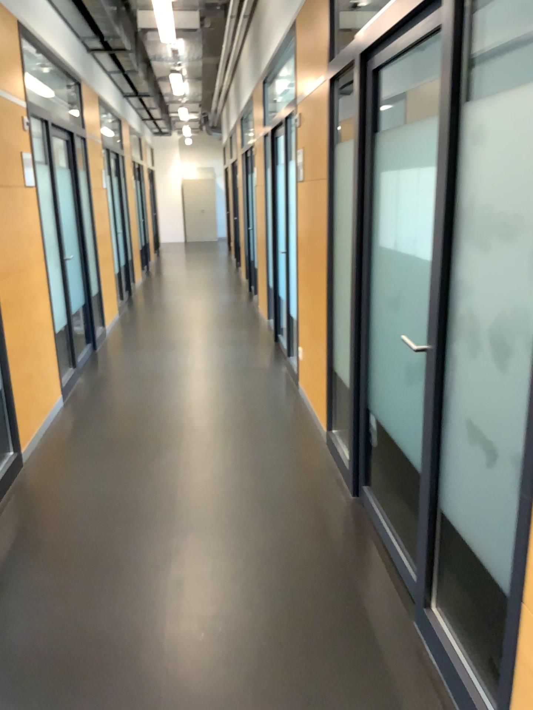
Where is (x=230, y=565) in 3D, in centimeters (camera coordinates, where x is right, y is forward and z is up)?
(-15, 249, -92)

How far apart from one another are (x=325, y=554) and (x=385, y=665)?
634 mm

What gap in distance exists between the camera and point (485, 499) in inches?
63.6

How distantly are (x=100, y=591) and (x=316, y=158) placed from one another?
8.45ft

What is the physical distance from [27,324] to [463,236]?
274cm

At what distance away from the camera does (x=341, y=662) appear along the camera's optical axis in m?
1.98

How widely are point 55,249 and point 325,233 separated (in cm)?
232

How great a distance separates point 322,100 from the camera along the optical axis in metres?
3.35

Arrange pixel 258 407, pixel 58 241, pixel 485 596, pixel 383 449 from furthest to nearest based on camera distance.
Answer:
pixel 58 241, pixel 258 407, pixel 383 449, pixel 485 596

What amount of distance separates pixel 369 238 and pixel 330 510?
132 centimetres

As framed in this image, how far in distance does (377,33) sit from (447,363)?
1.29 m

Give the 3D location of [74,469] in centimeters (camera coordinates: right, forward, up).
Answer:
(-108, 338, -69)

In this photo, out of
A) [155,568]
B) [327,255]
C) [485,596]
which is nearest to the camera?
[485,596]

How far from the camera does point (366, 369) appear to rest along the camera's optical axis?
2.88m

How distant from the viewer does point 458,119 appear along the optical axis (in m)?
1.66

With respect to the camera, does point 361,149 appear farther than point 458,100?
Yes

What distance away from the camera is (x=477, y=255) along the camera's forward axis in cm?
159

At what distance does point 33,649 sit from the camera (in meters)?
2.05

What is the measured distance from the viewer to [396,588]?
234cm

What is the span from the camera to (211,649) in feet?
6.71

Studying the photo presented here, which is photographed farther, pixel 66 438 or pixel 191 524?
pixel 66 438

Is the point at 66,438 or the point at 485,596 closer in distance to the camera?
the point at 485,596

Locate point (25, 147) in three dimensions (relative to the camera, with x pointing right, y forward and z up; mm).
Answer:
(-1465, 3629, 1222)
